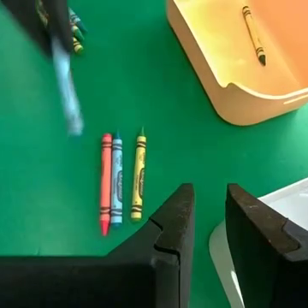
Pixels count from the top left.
Measured against the claw, the yellow crayon at pixel (x=139, y=178) lies left.
The gripper's remaining advance to be level with the yellow crayon at pixel (x=139, y=178) is 13.3cm.
